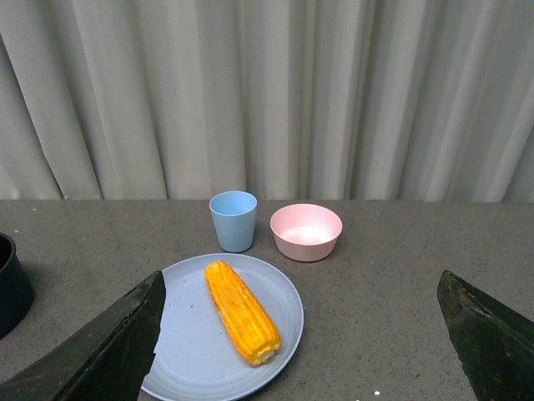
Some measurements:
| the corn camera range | 38.8 cm |
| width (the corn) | 4.8 cm |
